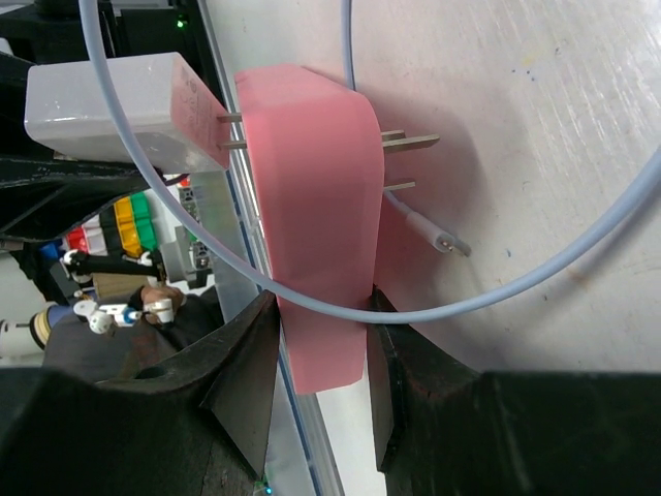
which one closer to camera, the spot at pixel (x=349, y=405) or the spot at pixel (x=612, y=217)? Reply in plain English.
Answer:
The spot at pixel (x=612, y=217) is closest.
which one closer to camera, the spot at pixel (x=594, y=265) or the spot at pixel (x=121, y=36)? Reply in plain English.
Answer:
The spot at pixel (x=594, y=265) is closest.
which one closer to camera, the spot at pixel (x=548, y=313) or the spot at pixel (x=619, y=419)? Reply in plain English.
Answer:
The spot at pixel (x=619, y=419) is closest.
